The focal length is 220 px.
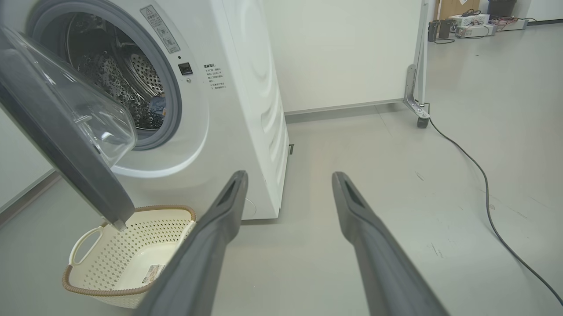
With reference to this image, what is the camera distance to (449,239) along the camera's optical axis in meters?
0.533

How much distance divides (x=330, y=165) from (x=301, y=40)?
0.522m

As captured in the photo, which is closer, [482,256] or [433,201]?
[482,256]

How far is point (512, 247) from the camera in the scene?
484mm

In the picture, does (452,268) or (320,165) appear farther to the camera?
(320,165)

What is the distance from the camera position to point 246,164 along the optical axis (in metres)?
0.516

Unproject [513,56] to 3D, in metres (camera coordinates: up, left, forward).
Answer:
(0.848, -1.696, 1.483)

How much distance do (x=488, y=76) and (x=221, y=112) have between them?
5.514 ft

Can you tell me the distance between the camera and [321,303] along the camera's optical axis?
1.546ft

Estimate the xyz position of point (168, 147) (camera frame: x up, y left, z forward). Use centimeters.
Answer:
(6.2, 26.9, 52.6)

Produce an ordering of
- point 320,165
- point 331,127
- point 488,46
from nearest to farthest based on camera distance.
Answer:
point 320,165 → point 331,127 → point 488,46

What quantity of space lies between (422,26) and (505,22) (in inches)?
80.02

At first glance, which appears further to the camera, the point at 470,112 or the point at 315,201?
the point at 470,112

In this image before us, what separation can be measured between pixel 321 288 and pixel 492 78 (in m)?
1.610

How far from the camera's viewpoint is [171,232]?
63.7 cm

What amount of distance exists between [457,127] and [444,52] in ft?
4.503

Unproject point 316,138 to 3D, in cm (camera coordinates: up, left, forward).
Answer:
(16.7, -17.1, 103.3)

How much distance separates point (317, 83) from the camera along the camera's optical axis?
983 mm

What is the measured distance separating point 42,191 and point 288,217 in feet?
4.374

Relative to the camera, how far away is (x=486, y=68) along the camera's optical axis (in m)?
1.384

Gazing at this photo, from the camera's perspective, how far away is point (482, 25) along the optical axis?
1910mm

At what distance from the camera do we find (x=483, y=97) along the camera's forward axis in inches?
42.37

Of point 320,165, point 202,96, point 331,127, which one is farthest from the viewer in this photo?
point 331,127
